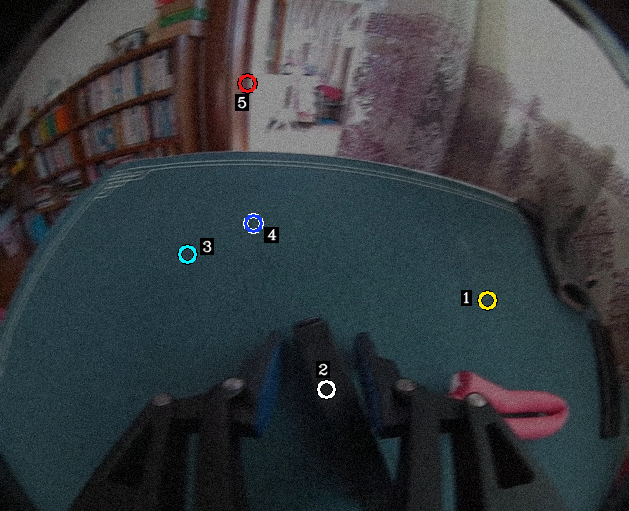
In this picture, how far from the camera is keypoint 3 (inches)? About 6 in.
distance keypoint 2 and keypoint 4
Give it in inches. About 6 in.
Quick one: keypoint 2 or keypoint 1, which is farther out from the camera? Keypoint 1.
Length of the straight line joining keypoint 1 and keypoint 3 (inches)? About 10 in.
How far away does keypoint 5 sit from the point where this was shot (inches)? About 61 in.
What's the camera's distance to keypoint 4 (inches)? About 8 in.
